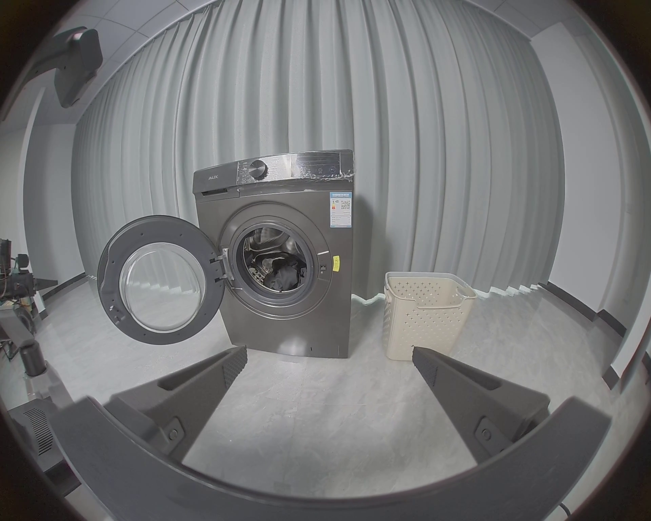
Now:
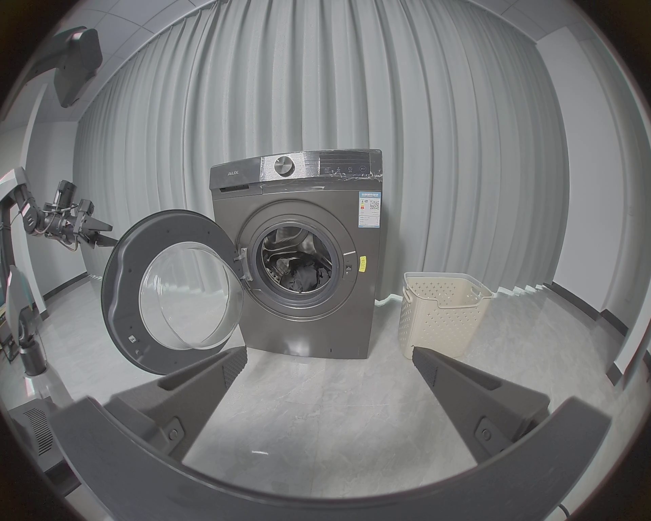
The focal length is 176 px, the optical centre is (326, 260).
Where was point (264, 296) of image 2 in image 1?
[246, 295]
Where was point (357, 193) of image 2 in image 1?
[327, 193]
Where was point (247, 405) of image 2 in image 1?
[228, 399]
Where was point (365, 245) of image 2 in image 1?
[338, 245]
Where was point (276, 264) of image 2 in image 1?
[262, 263]
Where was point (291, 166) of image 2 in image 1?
[264, 169]
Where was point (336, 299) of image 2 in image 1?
[313, 298]
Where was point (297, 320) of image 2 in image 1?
[276, 319]
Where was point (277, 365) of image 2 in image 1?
[259, 362]
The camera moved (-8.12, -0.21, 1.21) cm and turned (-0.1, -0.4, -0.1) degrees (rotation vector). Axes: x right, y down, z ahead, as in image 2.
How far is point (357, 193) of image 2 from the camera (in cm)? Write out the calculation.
Same point in image 1: (327, 193)
Lens distortion: small
With the camera's turn undone = (327, 193) rotated by (0.1, 0.4, 0.1) degrees = (328, 193)
Shift in x = 328 - 357 = -29 px
Pixels from centre = 328 - 326 = 2 px
Depth = (focal length * move right - pixels from centre * move ahead) / shift = (176 * (-8.12) - 2 * 1.21) / (-29) = (-1429.12 - 2.42) / (-29) = -1431.54 / (-29) = 49.4 cm
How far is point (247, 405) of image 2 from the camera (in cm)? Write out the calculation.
Same point in image 1: (228, 399)
Lens distortion: too large to triangulate
Estimated depth ~ 51.4 cm
